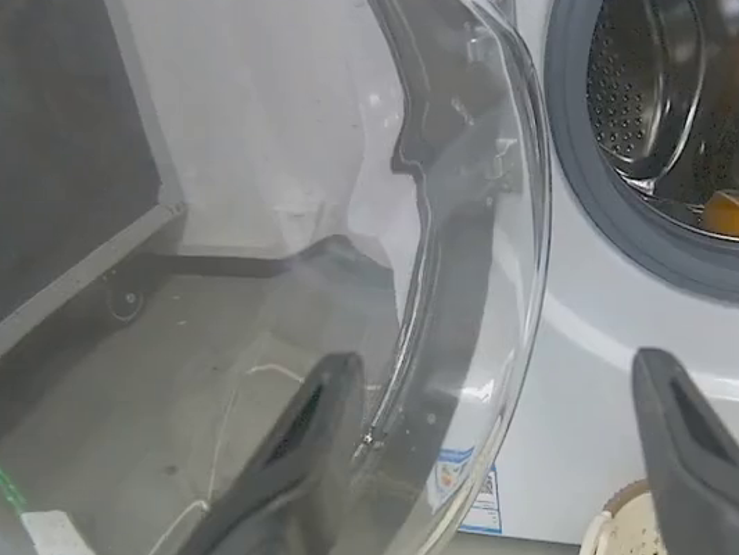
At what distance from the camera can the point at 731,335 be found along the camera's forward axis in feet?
1.608

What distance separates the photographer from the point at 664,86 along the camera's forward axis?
0.770m

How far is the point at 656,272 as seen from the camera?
0.493 meters

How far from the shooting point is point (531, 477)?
0.618 m

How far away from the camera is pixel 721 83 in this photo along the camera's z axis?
747mm

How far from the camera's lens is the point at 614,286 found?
1.675ft

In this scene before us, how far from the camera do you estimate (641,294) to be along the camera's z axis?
1.659 feet

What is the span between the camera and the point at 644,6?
0.737 meters
